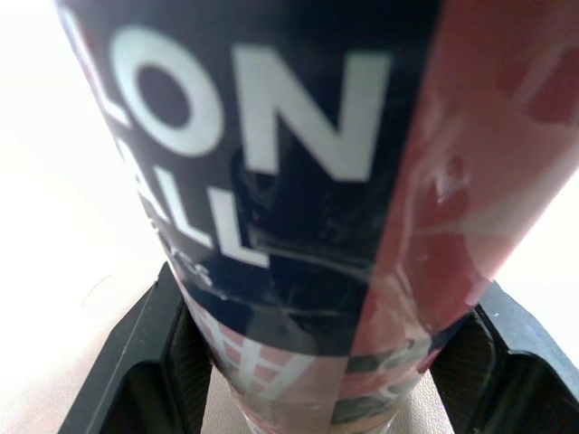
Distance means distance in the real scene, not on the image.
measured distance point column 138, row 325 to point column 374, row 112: 2.1 in
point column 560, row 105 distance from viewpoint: 1.5 in
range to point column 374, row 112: 1.4 in
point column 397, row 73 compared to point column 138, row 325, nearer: Point column 397, row 73
